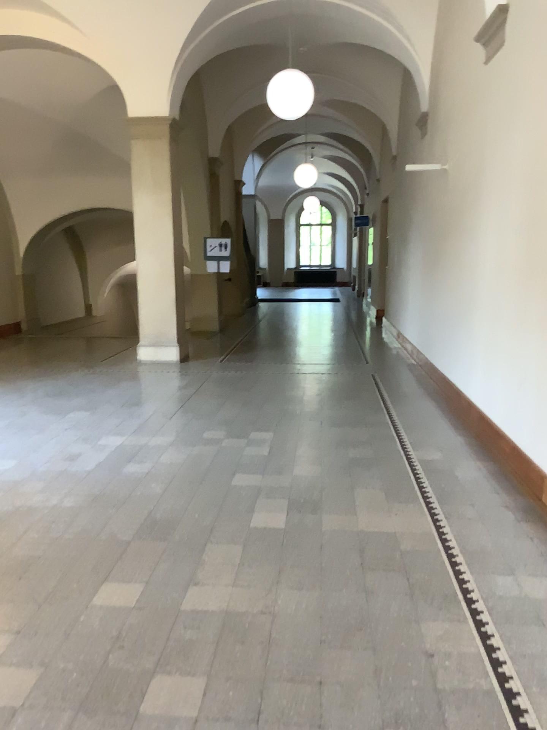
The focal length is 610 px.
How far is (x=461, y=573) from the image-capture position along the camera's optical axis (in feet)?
9.51

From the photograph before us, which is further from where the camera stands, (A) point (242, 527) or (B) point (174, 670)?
(A) point (242, 527)

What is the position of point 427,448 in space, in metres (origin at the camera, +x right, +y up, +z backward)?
(1.21, -0.71, -4.74)

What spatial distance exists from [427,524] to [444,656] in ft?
3.83

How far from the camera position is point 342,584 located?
2.81 meters

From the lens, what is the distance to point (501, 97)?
168 inches

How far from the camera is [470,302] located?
195 inches

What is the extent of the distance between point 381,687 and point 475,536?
1370 millimetres

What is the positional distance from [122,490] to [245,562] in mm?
1246

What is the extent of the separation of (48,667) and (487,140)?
4.39m

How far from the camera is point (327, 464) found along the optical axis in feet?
14.4

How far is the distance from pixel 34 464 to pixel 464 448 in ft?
10.6

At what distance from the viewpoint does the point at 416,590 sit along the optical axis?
9.05 ft

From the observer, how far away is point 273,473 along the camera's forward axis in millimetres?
4230

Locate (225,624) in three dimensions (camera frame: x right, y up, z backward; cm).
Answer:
(-20, -111, -251)

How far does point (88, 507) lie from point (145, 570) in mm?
887

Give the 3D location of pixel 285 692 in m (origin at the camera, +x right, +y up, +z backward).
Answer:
(0.04, -1.17, -2.12)

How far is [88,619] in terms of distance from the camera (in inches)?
100

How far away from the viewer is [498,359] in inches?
172
